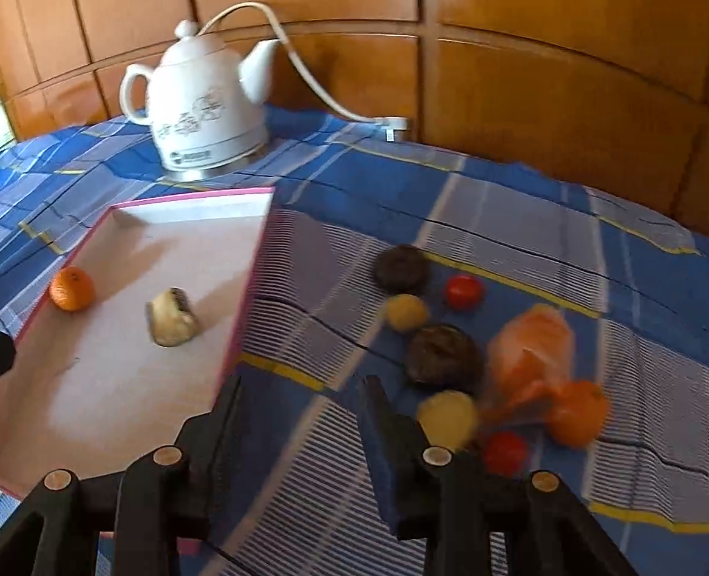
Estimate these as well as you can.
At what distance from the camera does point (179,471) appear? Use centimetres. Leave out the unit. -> 6.6
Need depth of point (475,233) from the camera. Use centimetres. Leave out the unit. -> 33.2
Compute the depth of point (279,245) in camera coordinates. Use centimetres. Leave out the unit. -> 30.9
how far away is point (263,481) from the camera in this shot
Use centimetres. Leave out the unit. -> 17.3
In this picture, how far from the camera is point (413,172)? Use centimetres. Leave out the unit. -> 41.1
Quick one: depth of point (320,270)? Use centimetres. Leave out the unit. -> 29.3
